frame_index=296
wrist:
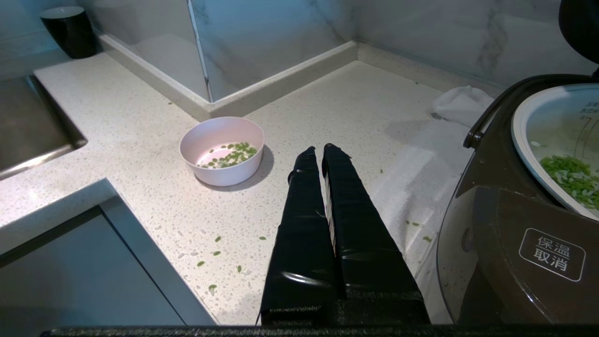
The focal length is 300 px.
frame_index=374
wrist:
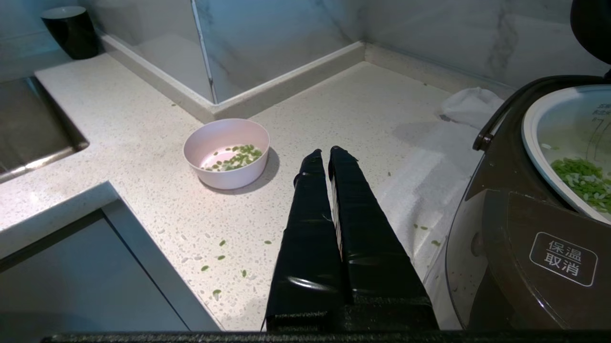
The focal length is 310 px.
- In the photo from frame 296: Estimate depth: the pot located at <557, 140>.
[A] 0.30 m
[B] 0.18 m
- A
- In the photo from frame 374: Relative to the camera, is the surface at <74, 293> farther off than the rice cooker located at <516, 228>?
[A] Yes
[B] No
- A
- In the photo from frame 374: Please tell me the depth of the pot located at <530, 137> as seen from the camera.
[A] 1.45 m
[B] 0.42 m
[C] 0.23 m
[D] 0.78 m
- C
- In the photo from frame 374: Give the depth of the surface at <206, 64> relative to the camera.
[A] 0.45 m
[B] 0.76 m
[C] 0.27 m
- A
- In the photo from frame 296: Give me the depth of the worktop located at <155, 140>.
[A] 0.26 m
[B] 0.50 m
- B
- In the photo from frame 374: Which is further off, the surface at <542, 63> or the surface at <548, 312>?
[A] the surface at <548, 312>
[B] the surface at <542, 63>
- B
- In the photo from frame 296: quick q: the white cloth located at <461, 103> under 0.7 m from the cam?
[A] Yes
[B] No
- A
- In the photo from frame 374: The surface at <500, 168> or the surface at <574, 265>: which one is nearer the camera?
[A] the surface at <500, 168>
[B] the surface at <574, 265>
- B
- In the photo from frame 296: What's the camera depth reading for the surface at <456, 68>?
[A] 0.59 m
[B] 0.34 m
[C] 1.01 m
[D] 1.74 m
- A
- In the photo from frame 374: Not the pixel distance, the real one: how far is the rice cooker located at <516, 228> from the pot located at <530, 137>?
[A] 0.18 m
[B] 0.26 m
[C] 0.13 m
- C
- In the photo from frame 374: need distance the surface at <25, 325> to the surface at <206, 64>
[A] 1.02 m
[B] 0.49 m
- B
